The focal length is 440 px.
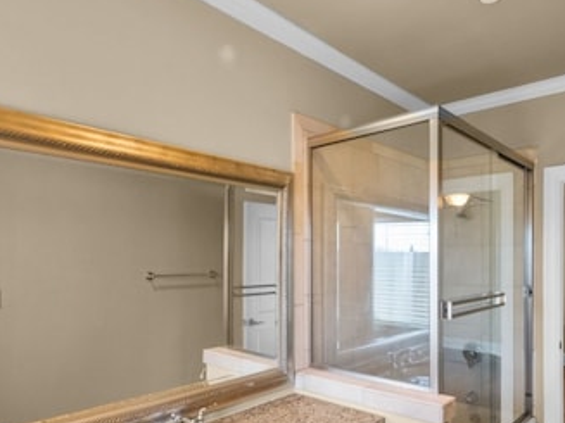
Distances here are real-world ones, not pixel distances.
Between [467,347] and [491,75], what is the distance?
1719 mm

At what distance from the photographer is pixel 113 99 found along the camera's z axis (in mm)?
1715

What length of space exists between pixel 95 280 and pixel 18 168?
0.43 m

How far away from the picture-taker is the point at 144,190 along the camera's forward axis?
69.5 inches

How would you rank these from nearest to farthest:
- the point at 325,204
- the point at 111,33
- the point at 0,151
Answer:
the point at 0,151, the point at 111,33, the point at 325,204

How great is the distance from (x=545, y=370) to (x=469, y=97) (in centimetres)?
198

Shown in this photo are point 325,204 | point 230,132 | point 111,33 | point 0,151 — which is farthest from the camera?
point 325,204

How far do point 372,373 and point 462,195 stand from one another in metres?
1.09

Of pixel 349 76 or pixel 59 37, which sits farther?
pixel 349 76

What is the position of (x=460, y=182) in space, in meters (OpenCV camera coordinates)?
(0.97, -0.15, 2.31)

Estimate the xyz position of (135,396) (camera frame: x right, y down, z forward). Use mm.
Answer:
(-538, 697, 1636)

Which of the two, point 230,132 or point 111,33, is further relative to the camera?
point 230,132

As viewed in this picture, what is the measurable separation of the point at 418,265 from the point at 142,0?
1638 millimetres

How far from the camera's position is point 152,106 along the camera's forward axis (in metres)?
1.82

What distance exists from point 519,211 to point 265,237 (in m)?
1.79

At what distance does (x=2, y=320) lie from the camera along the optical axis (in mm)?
1399

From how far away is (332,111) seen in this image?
2.61 m

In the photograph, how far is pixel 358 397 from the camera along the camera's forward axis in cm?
192

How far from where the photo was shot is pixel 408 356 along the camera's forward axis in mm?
2166

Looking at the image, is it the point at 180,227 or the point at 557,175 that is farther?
the point at 557,175

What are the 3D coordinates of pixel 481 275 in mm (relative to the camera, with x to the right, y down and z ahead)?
(1195, 388, 2489)

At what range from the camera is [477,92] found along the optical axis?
308cm

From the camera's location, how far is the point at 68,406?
1489 mm
